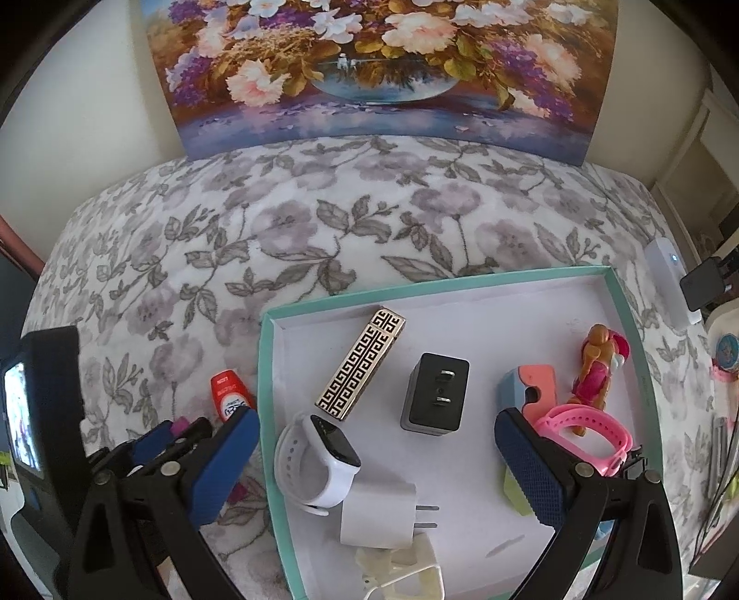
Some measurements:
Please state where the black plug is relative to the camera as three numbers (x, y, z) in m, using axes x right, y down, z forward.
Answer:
(0.030, 0.034, 0.139)
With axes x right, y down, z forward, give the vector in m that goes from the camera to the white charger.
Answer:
(0.003, 0.107, 0.137)
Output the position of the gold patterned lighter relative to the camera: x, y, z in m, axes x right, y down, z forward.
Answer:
(-0.009, 0.026, 0.182)
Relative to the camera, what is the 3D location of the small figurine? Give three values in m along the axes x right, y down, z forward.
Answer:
(0.153, 0.028, 0.151)
